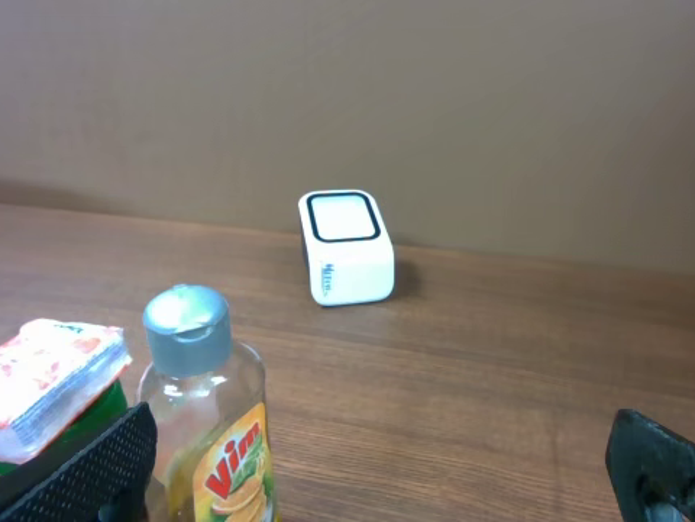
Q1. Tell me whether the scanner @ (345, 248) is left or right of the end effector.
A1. left

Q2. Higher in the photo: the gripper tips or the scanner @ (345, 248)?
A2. the scanner @ (345, 248)

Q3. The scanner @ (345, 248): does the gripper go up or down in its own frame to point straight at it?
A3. down

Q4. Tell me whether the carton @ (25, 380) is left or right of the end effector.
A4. left

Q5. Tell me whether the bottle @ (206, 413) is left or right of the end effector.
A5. left

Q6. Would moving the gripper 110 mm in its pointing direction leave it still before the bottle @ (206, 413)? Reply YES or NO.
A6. NO

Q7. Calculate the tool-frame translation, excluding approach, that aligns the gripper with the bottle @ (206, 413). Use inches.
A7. 2.8 in to the left, 2.5 in down

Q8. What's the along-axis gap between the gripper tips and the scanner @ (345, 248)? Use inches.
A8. about 14.7 in

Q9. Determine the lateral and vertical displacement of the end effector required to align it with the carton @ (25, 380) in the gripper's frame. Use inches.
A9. 6.5 in to the left, 2.7 in down

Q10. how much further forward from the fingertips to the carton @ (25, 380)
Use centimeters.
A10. about 9.8 cm

